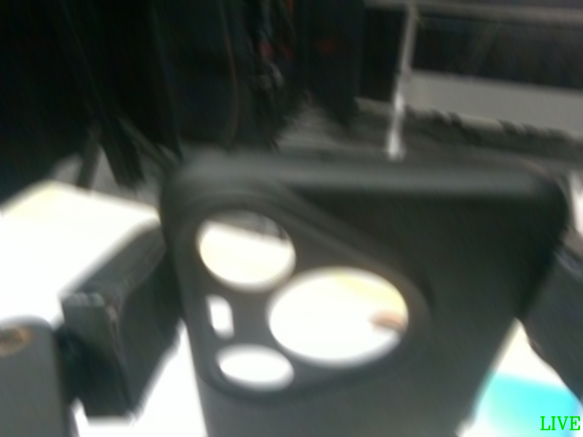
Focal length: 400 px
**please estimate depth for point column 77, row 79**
4.5 feet

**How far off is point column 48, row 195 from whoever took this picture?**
1.9 feet

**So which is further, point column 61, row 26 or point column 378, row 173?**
point column 61, row 26

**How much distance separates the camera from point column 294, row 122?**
6.8 feet

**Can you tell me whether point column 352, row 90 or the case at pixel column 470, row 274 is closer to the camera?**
the case at pixel column 470, row 274

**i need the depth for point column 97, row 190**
5.4 feet

